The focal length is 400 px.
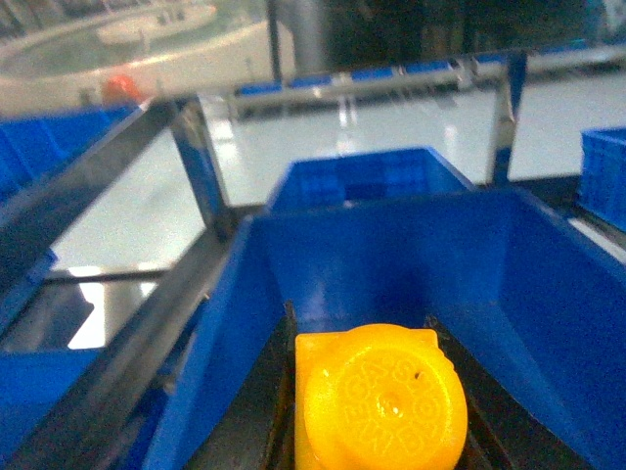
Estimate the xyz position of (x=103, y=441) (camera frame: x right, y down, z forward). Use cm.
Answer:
(-26.0, 23.4, 46.6)

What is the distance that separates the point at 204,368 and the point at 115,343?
0.32 meters

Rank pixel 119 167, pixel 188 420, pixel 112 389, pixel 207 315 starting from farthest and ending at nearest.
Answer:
pixel 119 167, pixel 112 389, pixel 207 315, pixel 188 420

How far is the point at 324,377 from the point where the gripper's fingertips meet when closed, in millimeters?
32

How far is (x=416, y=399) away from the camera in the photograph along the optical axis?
6.8cm

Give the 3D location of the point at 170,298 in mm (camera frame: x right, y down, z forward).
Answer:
(-266, 95, 692)

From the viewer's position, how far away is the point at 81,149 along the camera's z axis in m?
0.60

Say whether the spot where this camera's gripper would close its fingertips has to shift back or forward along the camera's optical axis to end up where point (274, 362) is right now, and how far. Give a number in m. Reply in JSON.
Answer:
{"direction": "back", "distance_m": 0.029}

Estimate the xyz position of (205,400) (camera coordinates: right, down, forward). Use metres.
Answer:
(-0.083, 0.112, 0.281)

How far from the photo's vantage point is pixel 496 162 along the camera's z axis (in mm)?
845

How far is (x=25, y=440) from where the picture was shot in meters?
0.38

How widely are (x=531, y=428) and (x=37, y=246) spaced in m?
0.52

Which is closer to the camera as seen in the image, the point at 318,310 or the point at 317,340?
the point at 317,340

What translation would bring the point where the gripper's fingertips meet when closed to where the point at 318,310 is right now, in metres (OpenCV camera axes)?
(-0.014, 0.074, 0.474)

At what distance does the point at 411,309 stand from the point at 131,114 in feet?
1.94

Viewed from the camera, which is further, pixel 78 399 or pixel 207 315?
pixel 78 399

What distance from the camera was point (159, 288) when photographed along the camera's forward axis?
0.68 m

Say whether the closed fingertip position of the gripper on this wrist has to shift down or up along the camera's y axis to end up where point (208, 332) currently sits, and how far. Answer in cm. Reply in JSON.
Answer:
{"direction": "down", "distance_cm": 5.0}

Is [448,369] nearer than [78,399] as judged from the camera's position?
Yes

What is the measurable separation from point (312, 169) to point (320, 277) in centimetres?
41.1

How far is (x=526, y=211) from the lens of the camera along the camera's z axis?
47.2 centimetres

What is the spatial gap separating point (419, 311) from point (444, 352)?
0.52m

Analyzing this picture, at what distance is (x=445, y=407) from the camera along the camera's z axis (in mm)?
66

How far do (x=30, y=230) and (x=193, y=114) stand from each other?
45.1 centimetres

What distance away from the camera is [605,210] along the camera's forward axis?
0.80 m

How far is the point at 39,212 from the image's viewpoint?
1.491 feet

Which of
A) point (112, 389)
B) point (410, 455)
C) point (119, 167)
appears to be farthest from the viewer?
point (119, 167)
